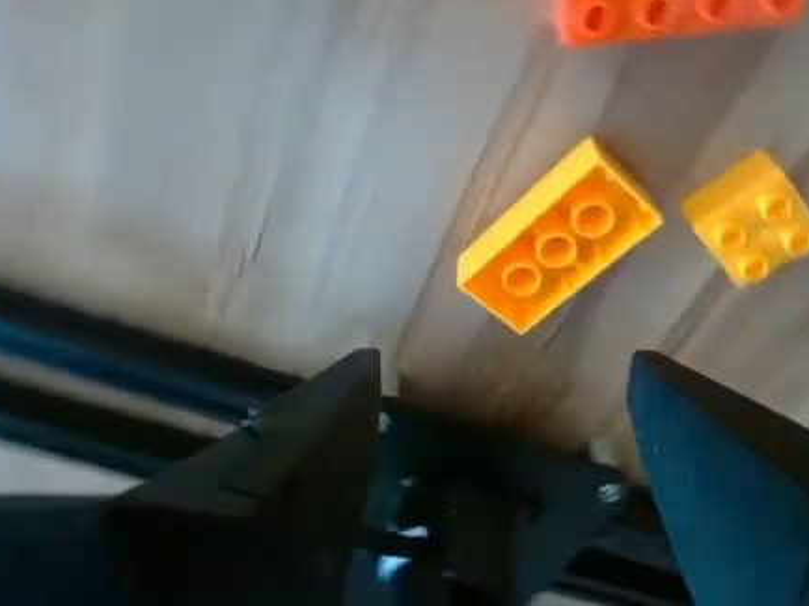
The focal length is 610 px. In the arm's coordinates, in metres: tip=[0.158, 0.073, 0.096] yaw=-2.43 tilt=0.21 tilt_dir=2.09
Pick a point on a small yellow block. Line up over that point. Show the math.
Small yellow block: at (748, 215)
Spot straight below the gripper: (505, 166)
Gap right in the image ≈ 0.077 m
Gap up in the image ≈ -0.009 m
Image right, in the arm's axes = (cos(yaw), sin(yaw)) = (cos(-2.43), sin(-2.43)) = (-0.757, -0.653)
Image up, in the arm's axes = (-sin(yaw), cos(yaw)) = (0.653, -0.757)
Move = gap right × image right + gap up × image up = 0.077 × (-0.757, -0.653) + (-0.009) × (0.653, -0.757) = (-0.064, -0.043) m
New position = tip + move = (0.158, 0.073) + (-0.064, -0.043) = (0.094, 0.030) m
Distance to move = √((-0.064)² + (-0.043)²) = 0.077 m
Already lined up (within 0.02 m)? 0.077 ≥ 0.02, so no
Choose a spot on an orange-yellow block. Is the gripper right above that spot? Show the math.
Orange-yellow block: at (578, 220)
Spot straight below the gripper: (505, 166)
Gap right in the image ≈ 0.024 m
Gap up in the image ≈ -0.012 m
Image right, in the arm's axes = (cos(yaw), sin(yaw)) = (cos(-2.43), sin(-2.43)) = (-0.757, -0.653)
Image up, in the arm's axes = (-sin(yaw), cos(yaw)) = (0.653, -0.757)
Move = gap right × image right + gap up × image up = 0.024 × (-0.757, -0.653) + (-0.012) × (0.653, -0.757) = (-0.026, -0.007) m
New position = tip + move = (0.158, 0.073) + (-0.026, -0.007) = (0.132, 0.066) m
Distance to move = √((-0.026)² + (-0.007)²) = 0.027 m
Lined up (within 0.02 m)? 0.027 ≥ 0.02, so no
